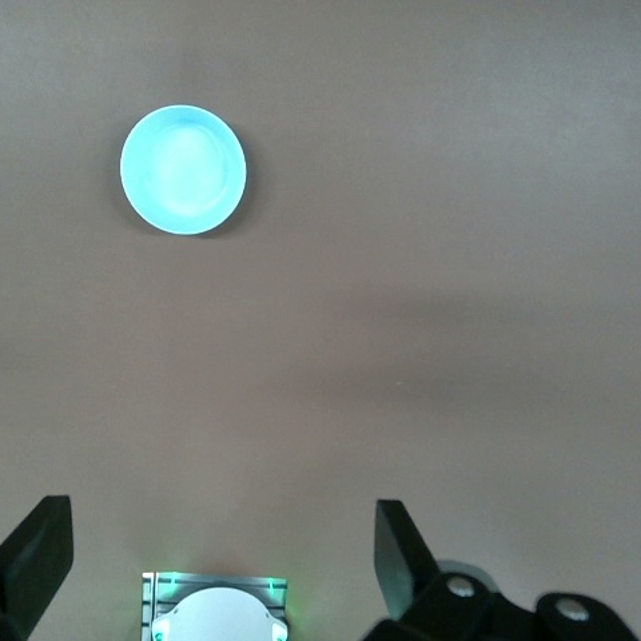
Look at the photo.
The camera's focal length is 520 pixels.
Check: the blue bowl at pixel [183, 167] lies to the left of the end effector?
yes
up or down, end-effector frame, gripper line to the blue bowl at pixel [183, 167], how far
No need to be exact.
up by 175 mm
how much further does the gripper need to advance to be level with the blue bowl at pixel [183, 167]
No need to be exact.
392 mm
